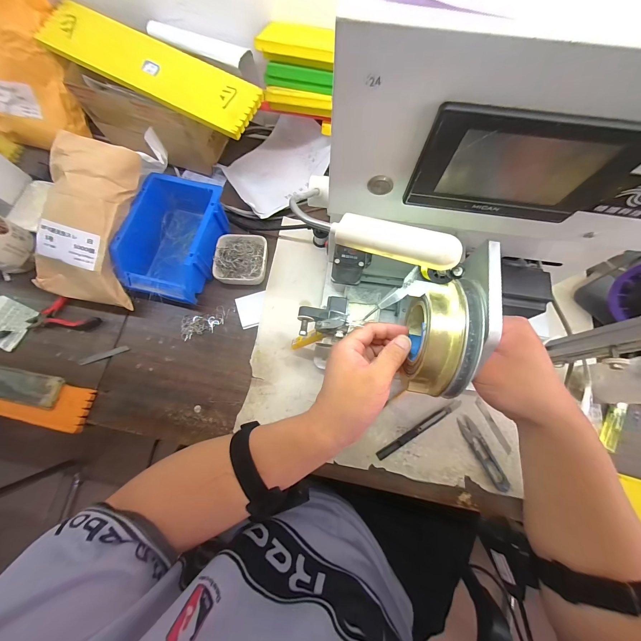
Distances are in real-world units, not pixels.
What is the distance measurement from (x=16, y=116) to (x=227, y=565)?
769 mm

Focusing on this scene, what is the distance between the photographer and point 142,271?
465 mm

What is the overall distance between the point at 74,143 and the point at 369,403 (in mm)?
496

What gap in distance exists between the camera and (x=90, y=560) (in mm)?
214

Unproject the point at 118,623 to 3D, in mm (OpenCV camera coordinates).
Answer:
(-140, 210, 194)

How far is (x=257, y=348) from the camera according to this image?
1.425 ft

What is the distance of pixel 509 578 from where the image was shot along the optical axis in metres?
0.29

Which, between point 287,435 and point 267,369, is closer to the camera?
point 287,435

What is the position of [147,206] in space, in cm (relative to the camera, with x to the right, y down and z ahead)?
(-27.0, -17.8, 43.7)

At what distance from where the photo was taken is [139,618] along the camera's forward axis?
20.7 cm

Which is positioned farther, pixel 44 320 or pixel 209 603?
pixel 44 320

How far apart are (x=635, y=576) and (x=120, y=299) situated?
0.63 m

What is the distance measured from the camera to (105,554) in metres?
0.22

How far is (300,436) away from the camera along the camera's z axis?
10.61 inches

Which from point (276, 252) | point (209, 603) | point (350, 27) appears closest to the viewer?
point (350, 27)

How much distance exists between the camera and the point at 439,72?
0.15m

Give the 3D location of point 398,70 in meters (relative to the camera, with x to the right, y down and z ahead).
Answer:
(0.044, -0.139, 0.156)

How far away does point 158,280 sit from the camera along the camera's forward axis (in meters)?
0.43

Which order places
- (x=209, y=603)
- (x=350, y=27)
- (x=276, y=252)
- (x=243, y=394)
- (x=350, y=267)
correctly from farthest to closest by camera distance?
(x=276, y=252), (x=243, y=394), (x=350, y=267), (x=209, y=603), (x=350, y=27)

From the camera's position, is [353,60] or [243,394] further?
[243,394]

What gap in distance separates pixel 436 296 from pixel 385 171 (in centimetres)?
12.1

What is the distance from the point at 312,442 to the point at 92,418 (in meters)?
0.36

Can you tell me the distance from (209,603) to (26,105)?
30.93 inches
